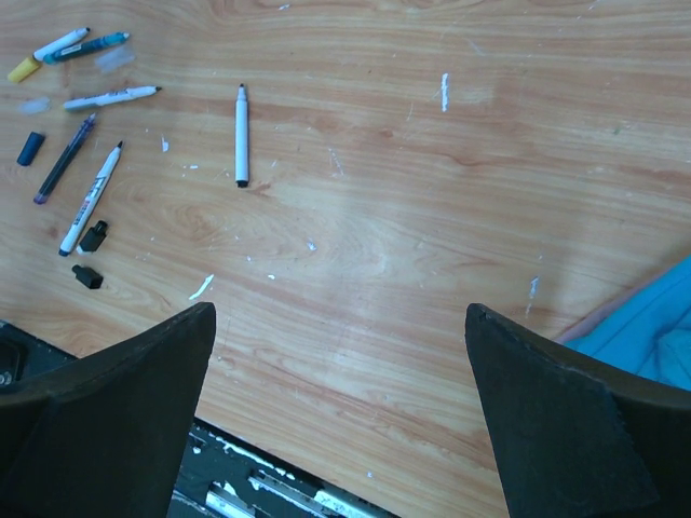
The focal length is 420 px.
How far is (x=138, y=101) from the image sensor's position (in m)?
0.40

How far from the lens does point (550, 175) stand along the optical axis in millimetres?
259

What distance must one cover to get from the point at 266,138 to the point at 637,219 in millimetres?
264

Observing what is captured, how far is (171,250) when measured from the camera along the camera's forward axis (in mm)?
377

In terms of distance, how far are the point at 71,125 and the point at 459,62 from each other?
1.288ft

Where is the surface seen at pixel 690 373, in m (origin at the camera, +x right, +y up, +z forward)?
(0.167, -0.056, 0.199)

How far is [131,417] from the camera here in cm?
9.1

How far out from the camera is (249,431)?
34.1 cm

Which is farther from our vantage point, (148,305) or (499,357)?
(148,305)

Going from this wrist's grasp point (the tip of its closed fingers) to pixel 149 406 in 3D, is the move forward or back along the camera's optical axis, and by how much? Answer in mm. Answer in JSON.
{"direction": "back", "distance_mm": 49}

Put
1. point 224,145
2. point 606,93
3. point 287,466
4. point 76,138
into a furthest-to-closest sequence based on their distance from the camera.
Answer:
point 76,138, point 224,145, point 287,466, point 606,93

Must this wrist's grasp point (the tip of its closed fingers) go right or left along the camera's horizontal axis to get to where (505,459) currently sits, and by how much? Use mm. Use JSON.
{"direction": "right", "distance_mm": 51}

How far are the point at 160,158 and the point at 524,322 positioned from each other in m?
0.34

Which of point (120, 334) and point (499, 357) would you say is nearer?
point (499, 357)

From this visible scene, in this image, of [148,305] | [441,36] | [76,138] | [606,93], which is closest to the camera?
[606,93]

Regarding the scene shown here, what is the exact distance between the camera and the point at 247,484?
0.34 metres

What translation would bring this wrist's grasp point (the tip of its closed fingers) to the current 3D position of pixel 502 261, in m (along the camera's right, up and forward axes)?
(0.109, 0.016, 0.120)

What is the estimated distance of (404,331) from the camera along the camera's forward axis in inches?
11.54

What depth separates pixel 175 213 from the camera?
14.82 inches

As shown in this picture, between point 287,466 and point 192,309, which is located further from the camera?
point 287,466

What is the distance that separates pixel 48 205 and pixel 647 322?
0.54 metres

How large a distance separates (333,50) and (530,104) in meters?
0.15

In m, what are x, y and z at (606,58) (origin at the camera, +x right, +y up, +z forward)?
(0.158, 0.119, 0.249)

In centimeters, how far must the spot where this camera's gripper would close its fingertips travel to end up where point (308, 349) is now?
18.1

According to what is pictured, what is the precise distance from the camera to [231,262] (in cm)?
35.1

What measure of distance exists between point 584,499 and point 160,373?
9.7 centimetres

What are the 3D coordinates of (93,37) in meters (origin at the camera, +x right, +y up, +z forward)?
(-0.255, 0.224, 0.425)
